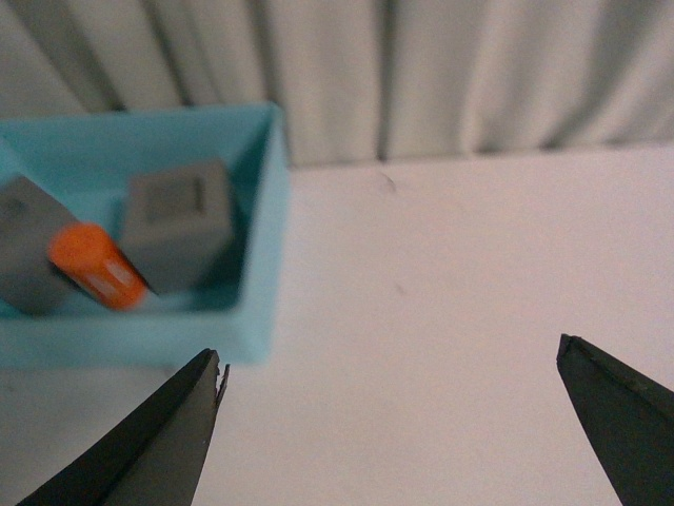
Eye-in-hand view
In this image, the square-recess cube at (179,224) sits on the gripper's left.
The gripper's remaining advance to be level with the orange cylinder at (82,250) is 23.5 cm.
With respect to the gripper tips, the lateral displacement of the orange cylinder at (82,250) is 22.7 cm to the left.
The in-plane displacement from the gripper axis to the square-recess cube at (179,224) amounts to 14.7 cm to the left and 8.8 cm down.
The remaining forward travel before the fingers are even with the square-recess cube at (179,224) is 25.5 cm.
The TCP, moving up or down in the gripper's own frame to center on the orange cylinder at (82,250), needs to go 10.3 cm down.
